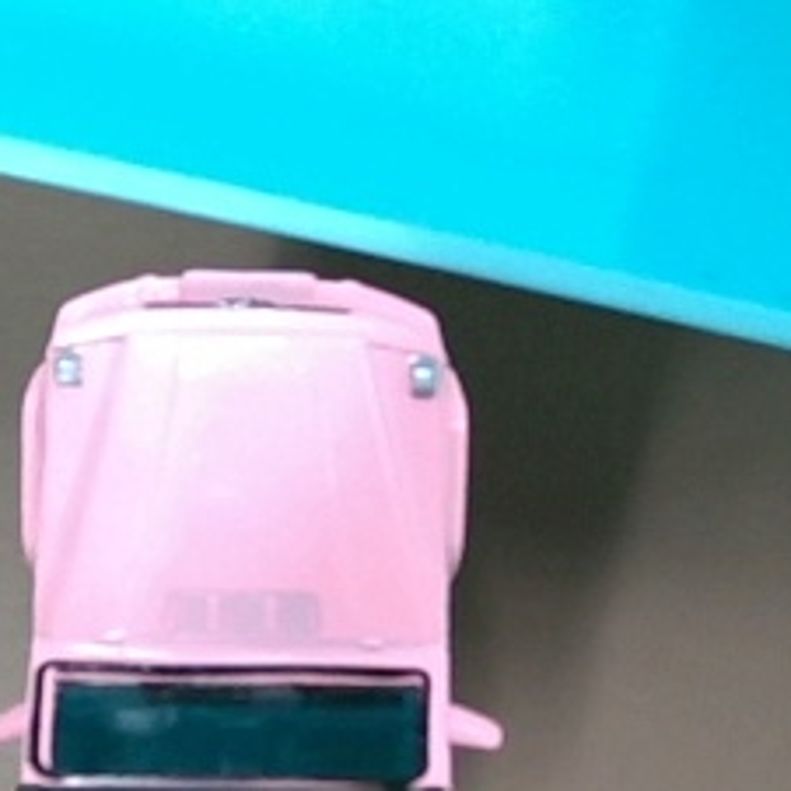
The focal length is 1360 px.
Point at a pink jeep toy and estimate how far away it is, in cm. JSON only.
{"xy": [243, 435], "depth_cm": 15.1}
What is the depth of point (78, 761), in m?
0.147
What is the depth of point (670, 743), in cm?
26.2
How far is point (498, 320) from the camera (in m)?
0.252
